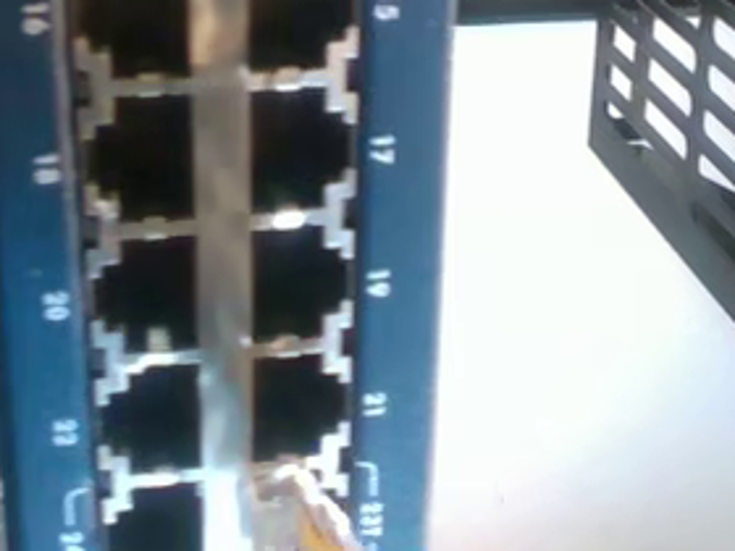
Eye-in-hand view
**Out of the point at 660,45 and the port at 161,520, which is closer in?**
port at 161,520

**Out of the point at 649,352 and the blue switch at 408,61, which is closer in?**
blue switch at 408,61

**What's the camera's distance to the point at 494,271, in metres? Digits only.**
3.315

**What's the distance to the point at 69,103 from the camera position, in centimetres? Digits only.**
14.4

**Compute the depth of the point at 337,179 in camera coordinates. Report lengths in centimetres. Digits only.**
15.4

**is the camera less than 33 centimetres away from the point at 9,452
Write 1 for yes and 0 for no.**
1

